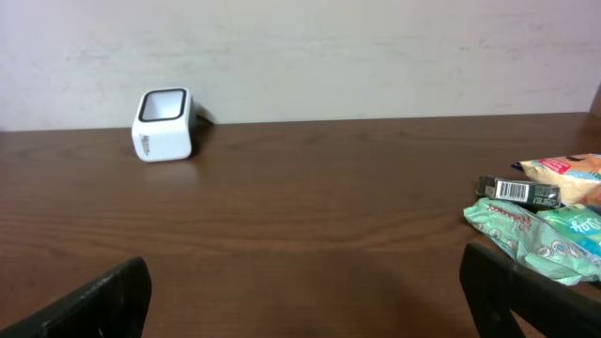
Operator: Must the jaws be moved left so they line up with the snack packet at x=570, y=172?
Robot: no
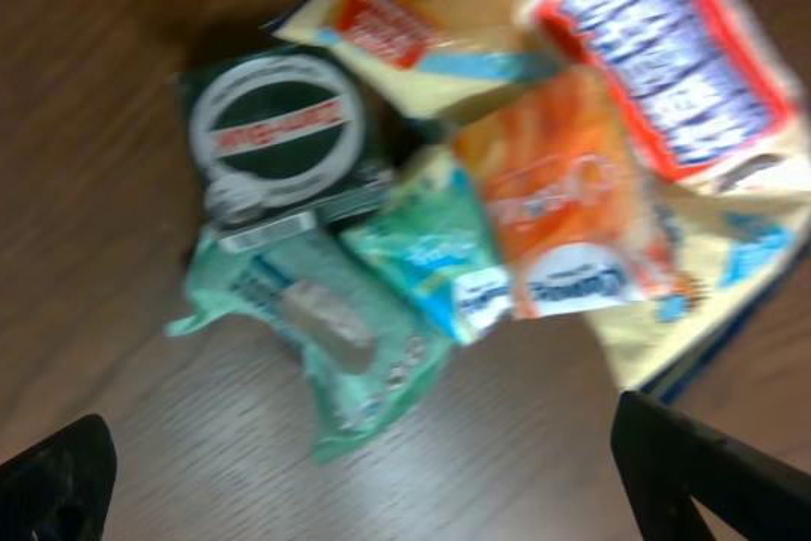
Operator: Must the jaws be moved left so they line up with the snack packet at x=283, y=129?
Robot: yes
